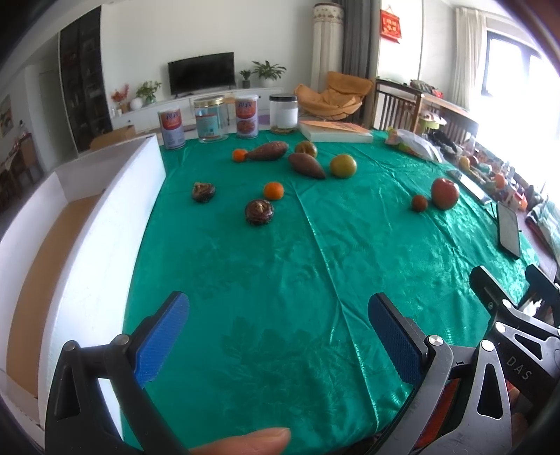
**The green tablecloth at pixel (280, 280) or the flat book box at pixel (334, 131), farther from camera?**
the flat book box

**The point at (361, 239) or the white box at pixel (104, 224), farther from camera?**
the point at (361, 239)

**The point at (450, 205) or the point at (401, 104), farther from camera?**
the point at (401, 104)

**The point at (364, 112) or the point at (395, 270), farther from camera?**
the point at (364, 112)

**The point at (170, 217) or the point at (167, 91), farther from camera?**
the point at (167, 91)

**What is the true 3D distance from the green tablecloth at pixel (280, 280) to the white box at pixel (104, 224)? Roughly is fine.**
21cm

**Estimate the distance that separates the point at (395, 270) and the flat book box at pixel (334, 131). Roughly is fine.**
46cm

